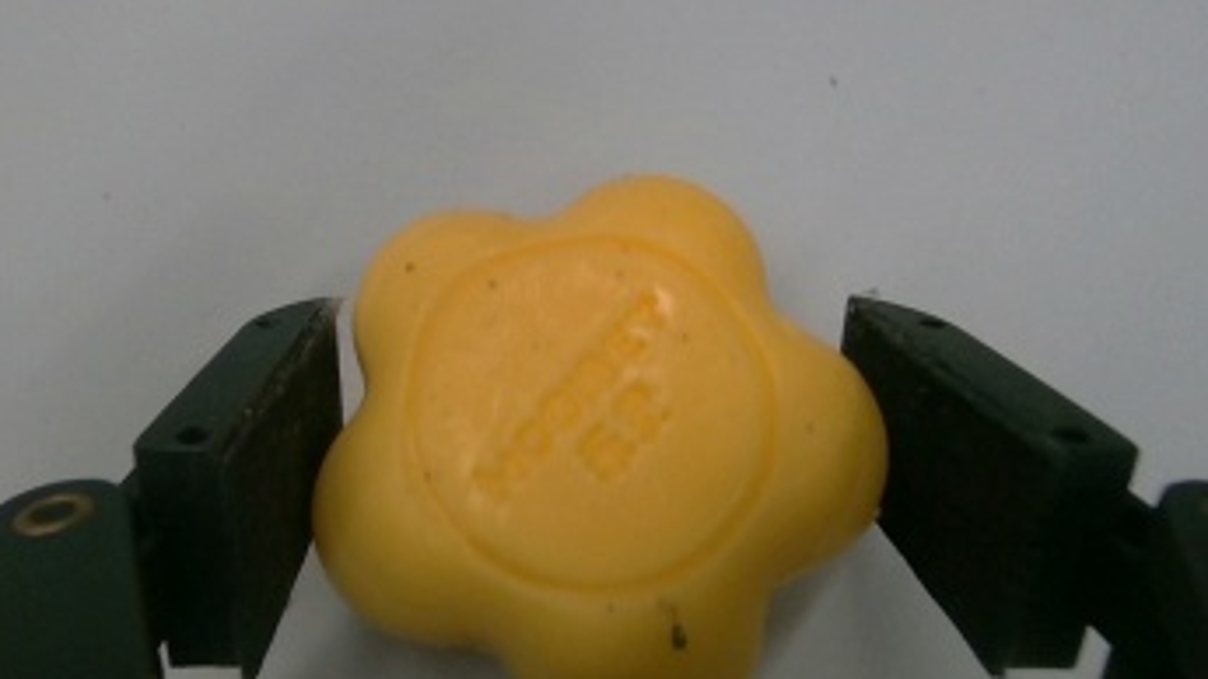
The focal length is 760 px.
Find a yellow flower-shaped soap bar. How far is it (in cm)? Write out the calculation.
Position in the image: (604, 467)
Endpoints: (357, 308), (822, 559)
Apparent span = √((822 − 357)² + (559 − 308)²) = 528 px
Real span ≈ 5.0 cm
Distance = focal length × real span / apparent span = 760 × 5.0 / 528 = 7.2 cm
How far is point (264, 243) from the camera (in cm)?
12.9
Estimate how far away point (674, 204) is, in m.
0.087
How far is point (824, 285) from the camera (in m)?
0.122
